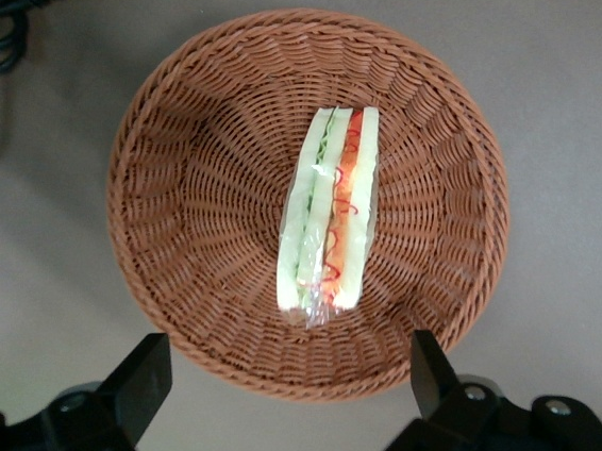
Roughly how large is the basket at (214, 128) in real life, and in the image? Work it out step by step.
Physical size ≈ 28.9 cm
Edge pixels: (107, 205), (507, 205)
Size in the image = 507 - 107 = 400 px
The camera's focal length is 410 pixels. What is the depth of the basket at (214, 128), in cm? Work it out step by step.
Distance = focal length · physical size / size in the image = 410 · 28.9 / 400 = 29.6 cm
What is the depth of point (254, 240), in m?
0.345
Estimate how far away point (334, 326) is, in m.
0.358
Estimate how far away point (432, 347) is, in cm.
13.3
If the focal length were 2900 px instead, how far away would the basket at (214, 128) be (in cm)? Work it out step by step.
Distance = focal length · physical size / size in the image = 2900 · 28.9 / 400 = 209.5 cm
